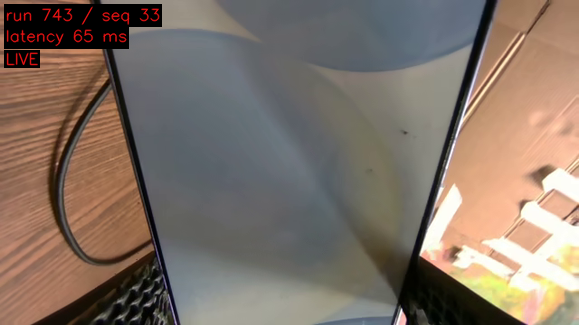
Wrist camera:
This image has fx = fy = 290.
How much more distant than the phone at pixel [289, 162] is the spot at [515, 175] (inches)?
29.7in

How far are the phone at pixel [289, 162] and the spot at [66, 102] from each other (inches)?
6.2in

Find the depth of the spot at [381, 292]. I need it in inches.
3.5in

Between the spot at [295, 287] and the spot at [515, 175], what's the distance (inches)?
38.3in

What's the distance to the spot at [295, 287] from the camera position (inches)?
3.5in

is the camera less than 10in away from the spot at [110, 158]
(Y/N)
Y

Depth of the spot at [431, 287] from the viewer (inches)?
3.0in

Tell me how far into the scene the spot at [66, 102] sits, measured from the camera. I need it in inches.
6.3in

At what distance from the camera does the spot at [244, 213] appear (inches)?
3.0in

